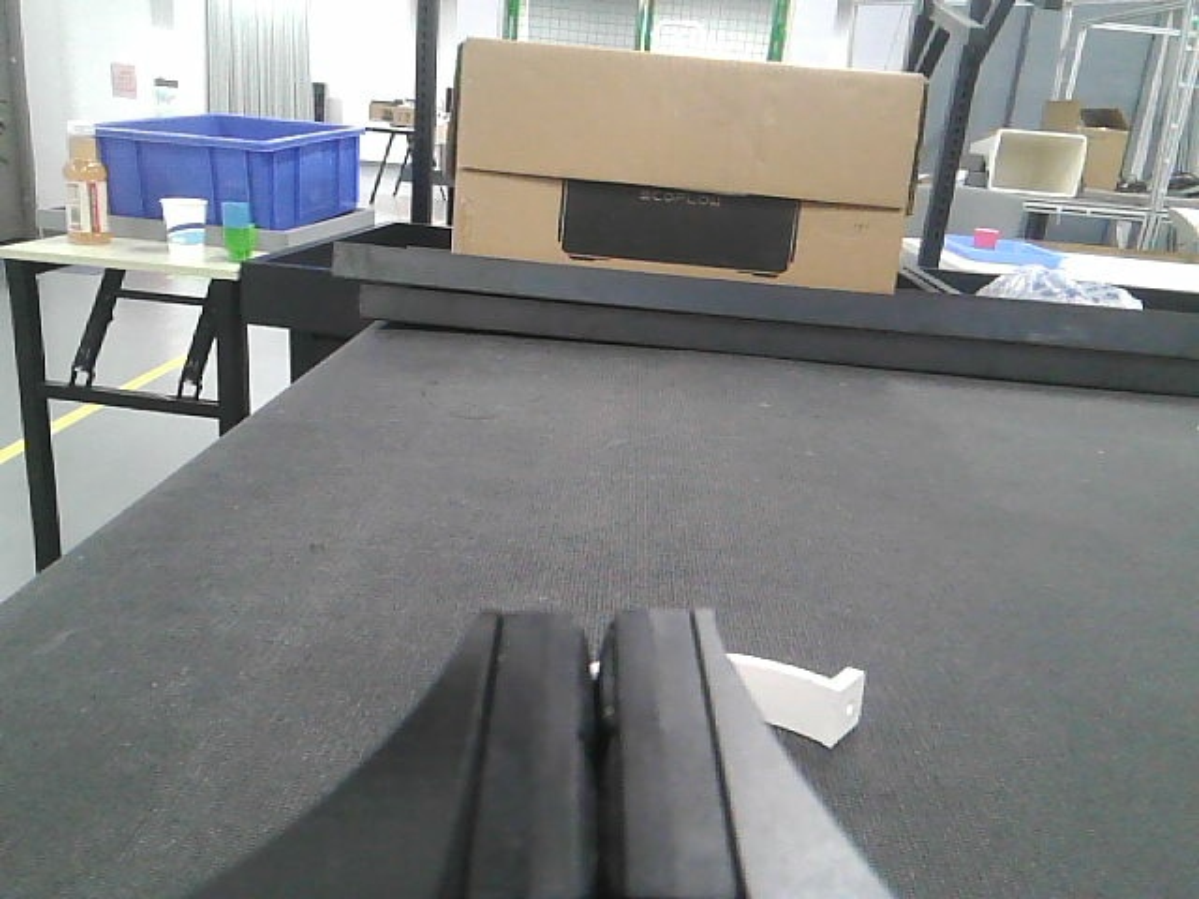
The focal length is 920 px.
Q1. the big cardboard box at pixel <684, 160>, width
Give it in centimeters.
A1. 21.2

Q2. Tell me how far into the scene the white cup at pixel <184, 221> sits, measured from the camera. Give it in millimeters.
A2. 1412

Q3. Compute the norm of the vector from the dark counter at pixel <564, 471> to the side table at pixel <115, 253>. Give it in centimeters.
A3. 105.5

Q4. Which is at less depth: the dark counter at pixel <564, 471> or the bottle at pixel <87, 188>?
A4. dark counter

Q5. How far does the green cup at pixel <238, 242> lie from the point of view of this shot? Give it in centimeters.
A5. 140.0

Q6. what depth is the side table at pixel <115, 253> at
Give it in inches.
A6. 54.8

